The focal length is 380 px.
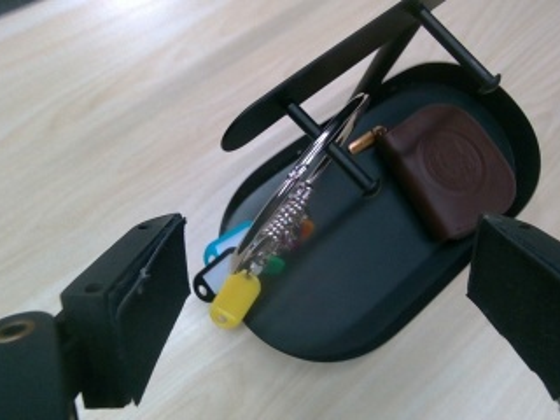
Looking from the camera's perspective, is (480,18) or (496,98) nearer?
(496,98)

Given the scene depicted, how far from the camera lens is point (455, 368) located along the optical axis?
281 mm

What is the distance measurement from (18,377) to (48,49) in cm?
34.3

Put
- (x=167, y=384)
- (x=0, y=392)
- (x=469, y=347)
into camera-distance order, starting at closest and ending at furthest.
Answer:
(x=0, y=392) → (x=167, y=384) → (x=469, y=347)

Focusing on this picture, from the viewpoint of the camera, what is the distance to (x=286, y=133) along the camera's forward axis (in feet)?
1.057

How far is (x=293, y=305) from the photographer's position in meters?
0.281

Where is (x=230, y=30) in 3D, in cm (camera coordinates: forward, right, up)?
(34.5, -4.5, 16.3)

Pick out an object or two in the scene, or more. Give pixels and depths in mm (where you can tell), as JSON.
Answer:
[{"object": "oval tray", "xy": [377, 298], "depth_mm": 290}, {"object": "key ring", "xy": [307, 181]}, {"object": "black rack", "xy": [333, 60]}]

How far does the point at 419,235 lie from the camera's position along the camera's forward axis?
1.011 ft

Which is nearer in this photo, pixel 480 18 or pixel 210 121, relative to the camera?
pixel 210 121

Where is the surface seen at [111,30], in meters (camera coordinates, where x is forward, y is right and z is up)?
(0.331, -0.146, 0.155)

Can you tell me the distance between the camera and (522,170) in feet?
1.072

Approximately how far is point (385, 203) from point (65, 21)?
1.025ft

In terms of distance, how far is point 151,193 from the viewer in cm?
29.4

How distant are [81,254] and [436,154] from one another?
27.8 cm

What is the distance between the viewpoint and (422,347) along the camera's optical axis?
11.15 inches

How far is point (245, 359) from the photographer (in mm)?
267

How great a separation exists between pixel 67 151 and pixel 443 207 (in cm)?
29.2
